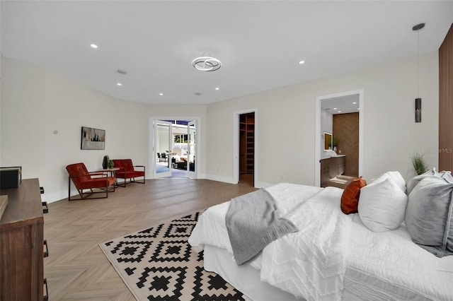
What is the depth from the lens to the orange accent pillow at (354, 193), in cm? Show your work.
Edge pixels: (358, 177), (346, 214)
True size across the view ≈ 36.0 cm
Size in pixels = √((358 - 346)² + (214 - 177)²) = 39 px
Focal length ≈ 190 px
Depth = focal length · true size / size in pixels = 190 · 36.0 / 39 = 175.4 cm
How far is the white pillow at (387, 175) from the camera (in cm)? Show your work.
Edge pixels: (367, 184), (406, 191)
True size across the view ≈ 38.2 cm
Size in pixels = √((406 - 367)² + (191 - 184)²) = 40 px
Depth = focal length · true size / size in pixels = 190 · 38.2 / 40 = 181.5 cm
